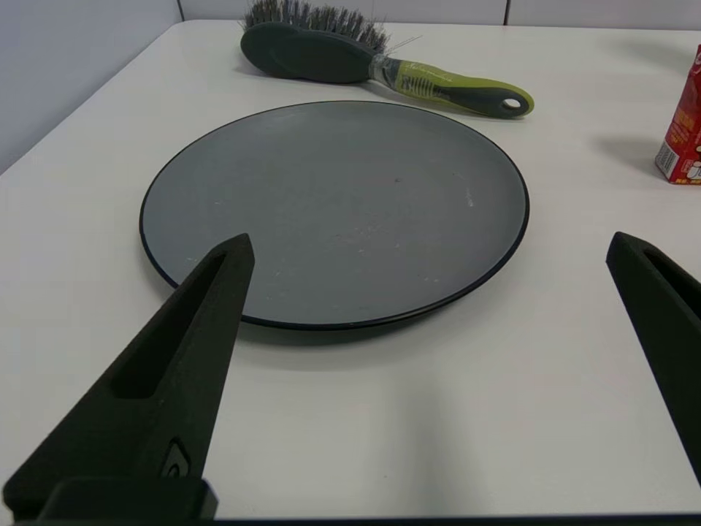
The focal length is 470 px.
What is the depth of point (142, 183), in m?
0.319
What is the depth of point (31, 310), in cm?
23.4
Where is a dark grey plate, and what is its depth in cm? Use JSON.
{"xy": [336, 204], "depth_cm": 29.2}
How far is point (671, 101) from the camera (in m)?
0.430
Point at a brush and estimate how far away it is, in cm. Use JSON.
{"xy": [380, 66], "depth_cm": 41.5}
